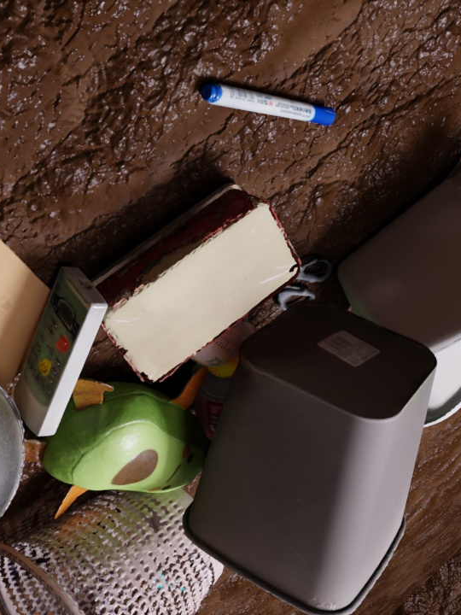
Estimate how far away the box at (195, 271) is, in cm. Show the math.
Opposite edges: (112, 342), (277, 217)
True span parallel to the image plane ~ 17.1 cm
Apparent span = sqrt((277 - 112)**2 + (342 - 217)**2) = 207 px
Focal length ~ 780 px
Distance = focal length * true span / apparent span = 780 * 17.1 / 207 = 64.4 cm
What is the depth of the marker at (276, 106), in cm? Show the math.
Opposite edges: (200, 90), (335, 118)
True span parallel to the image plane ~ 11.1 cm
Apparent span = sqrt((335 - 200)**2 + (118 - 90)**2) = 138 px
Distance = focal length * true span / apparent span = 780 * 11.1 / 138 = 62.7 cm
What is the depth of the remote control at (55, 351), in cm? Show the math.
Opposite edges: (87, 276), (26, 427)
True span parallel to the image plane ~ 13.0 cm
Apparent span = sqrt((87 - 26)**2 + (427 - 276)**2) = 163 px
Distance = focal length * true span / apparent span = 780 * 13.0 / 163 = 62.2 cm
